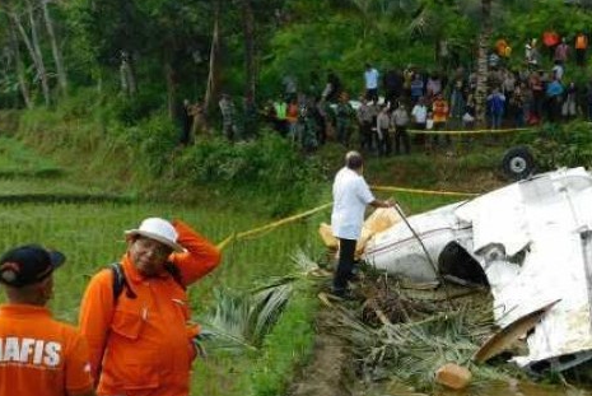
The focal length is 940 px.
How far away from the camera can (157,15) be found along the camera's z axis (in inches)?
836

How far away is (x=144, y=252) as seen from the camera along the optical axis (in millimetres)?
4270

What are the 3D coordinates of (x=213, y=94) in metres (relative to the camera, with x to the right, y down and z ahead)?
(-1.81, -2.26, 20.98)

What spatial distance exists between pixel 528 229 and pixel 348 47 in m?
14.4

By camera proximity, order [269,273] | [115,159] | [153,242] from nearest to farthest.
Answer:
[153,242] → [269,273] → [115,159]

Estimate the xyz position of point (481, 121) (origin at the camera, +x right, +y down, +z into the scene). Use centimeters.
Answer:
(367, -151, 1840)

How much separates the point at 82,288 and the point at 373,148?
8308 millimetres

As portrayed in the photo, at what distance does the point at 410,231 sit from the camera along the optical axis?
9.37 meters

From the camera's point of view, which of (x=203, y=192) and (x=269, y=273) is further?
(x=203, y=192)

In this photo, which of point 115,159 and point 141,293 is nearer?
point 141,293

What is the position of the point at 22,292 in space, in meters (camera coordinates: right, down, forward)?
(-0.98, 0.34, 3.43)

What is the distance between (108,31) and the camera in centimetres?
2109

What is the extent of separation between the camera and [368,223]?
10.3 metres

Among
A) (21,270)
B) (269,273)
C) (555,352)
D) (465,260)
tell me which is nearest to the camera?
(21,270)

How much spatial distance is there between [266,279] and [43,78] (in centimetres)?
2152

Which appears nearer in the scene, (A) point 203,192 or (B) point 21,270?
(B) point 21,270

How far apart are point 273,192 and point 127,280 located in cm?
1314

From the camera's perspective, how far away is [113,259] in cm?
1303

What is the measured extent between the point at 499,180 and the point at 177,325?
13.1m

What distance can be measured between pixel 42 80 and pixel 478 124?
1650 cm

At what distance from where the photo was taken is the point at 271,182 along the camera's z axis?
689 inches

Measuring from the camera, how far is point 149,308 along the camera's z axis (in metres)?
4.27

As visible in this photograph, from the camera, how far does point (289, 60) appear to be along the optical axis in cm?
2194
